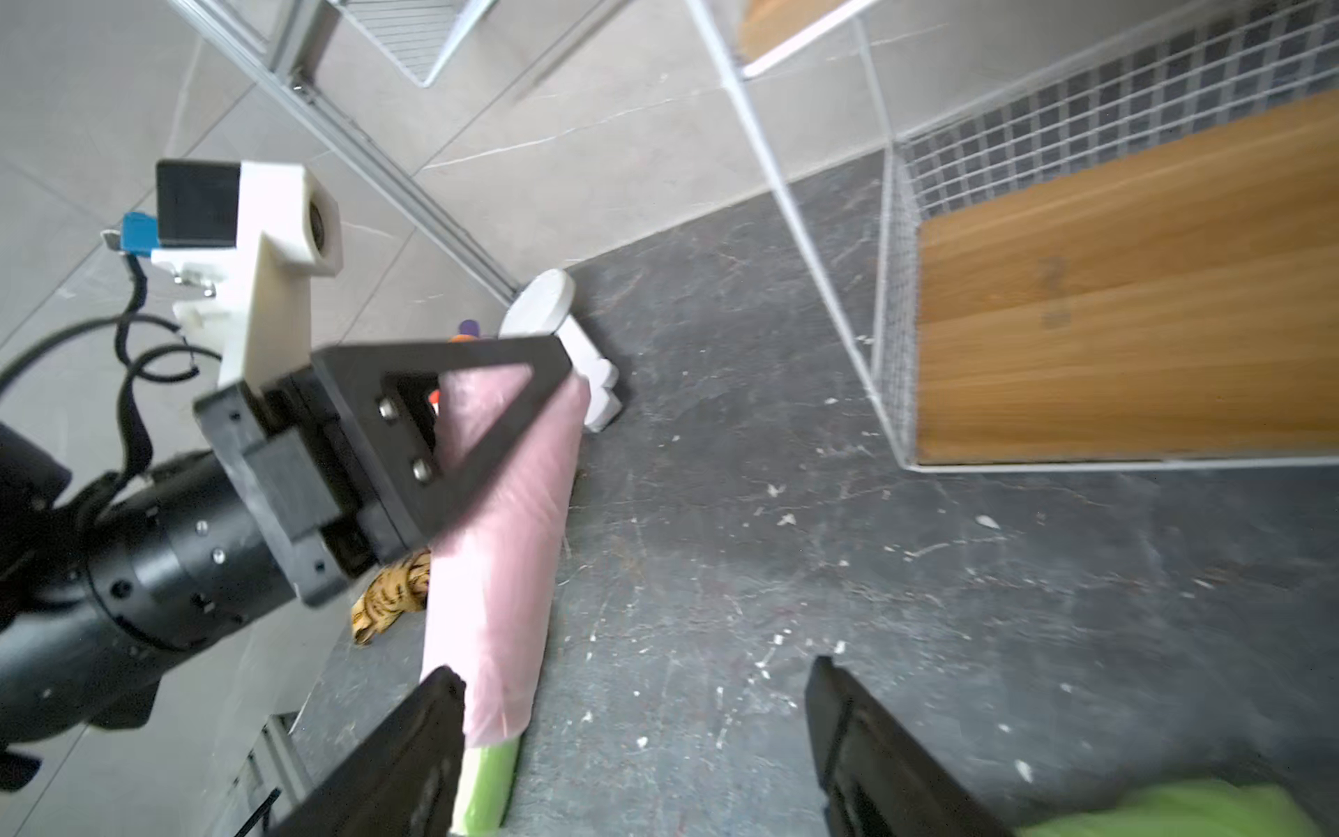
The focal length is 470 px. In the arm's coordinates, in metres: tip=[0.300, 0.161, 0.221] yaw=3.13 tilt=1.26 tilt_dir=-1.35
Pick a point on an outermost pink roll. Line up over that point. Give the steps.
Outermost pink roll: at (495, 559)
Going straight down, the gripper lands at: (900, 787)
Offset right in the picture ≈ -0.068 m
Offset up in the picture ≈ 0.046 m
Picture right, in the arm's axes = (cos(yaw), sin(yaw)) = (cos(3.13), sin(3.13)) = (-1.000, 0.012)
Picture up, in the arm's axes = (-sin(yaw), cos(yaw)) = (-0.012, -1.000)
Move = offset right × picture right + offset up × picture up = -0.068 × (-1.000, 0.012) + 0.046 × (-0.012, -1.000) = (0.067, -0.047) m
Target = tip + move = (0.300, 0.161) + (0.067, -0.047) = (0.367, 0.114) m
Distance to move = √(0.067² + (-0.047)²) = 0.082 m
Lined up before the move (within 0.02 m)? 0.082 ≥ 0.02, so no
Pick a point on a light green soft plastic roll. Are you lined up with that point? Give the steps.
Light green soft plastic roll: at (490, 762)
Going straight down, the gripper lands at: (900, 787)
Offset right in the picture ≈ -0.270 m
Offset up in the picture ≈ 0.024 m
Picture right, in the arm's axes = (cos(yaw), sin(yaw)) = (cos(3.13), sin(3.13)) = (-1.000, 0.012)
Picture up, in the arm's axes = (-sin(yaw), cos(yaw)) = (-0.012, -1.000)
Move = offset right × picture right + offset up × picture up = -0.270 × (-1.000, 0.012) + 0.024 × (-0.012, -1.000) = (0.270, -0.027) m
Target = tip + move = (0.300, 0.161) + (0.270, -0.027) = (0.570, 0.134) m
Distance to move = √(0.270² + (-0.027)²) = 0.271 m
Lined up (within 0.02 m)? 0.271 ≥ 0.02, so no
